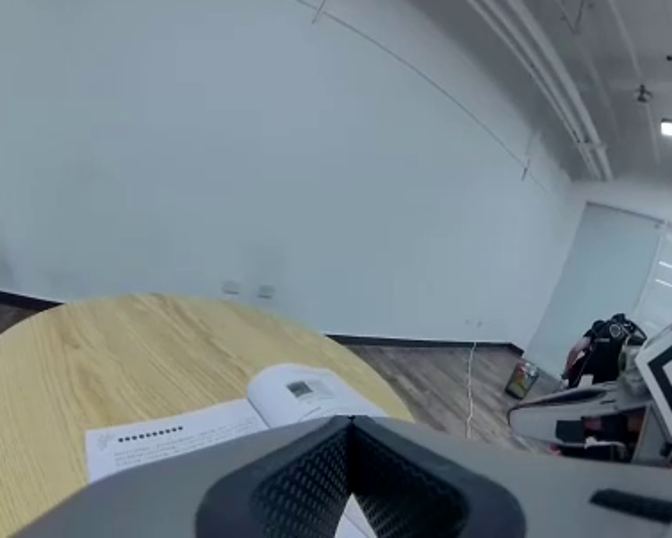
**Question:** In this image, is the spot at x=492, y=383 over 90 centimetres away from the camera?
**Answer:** yes

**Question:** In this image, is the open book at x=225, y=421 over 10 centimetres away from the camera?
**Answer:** yes

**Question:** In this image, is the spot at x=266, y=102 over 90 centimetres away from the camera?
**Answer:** yes

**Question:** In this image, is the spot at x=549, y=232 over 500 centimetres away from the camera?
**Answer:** no

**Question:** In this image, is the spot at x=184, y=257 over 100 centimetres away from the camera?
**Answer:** yes

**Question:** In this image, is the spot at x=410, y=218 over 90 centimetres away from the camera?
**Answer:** yes

